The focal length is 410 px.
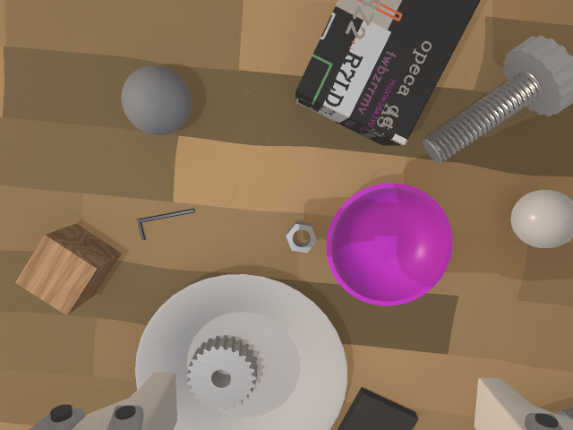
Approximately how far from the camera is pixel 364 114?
22.5 centimetres

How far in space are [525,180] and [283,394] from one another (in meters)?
0.23

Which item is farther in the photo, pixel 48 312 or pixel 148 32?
pixel 48 312

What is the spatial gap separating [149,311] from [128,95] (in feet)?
0.52

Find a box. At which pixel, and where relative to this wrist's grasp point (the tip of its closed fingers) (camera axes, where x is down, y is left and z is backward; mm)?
[382,64], offset (-134, -40, -101)

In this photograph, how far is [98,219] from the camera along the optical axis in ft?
0.98

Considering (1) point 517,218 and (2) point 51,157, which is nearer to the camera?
(1) point 517,218

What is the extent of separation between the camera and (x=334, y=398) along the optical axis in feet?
0.98

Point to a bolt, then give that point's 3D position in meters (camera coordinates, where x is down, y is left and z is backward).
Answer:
[531, 81], at (-0.080, -0.146, -0.248)

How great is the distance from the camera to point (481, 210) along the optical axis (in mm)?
293

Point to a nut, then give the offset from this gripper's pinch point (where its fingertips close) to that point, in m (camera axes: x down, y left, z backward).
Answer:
[301, 246], offset (-0.031, 0.001, -0.171)

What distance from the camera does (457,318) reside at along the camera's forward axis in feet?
1.01

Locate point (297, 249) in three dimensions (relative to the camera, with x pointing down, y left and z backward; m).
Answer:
(0.024, -0.008, -0.290)

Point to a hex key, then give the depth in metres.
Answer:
[158,218], 0.296 metres

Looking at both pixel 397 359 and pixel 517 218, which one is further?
pixel 397 359

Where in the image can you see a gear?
[218, 382]

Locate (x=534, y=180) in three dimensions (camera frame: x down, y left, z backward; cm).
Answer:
(-2.4, -17.3, -28.9)

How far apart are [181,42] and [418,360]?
285 millimetres

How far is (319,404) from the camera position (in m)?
0.30

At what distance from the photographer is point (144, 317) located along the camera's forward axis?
31.1 cm

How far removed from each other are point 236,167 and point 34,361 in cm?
21.7

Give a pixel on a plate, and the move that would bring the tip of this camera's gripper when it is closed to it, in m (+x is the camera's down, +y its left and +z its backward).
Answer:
(277, 342), offset (0.041, 0.018, -0.188)

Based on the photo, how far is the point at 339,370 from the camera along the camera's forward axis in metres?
0.30
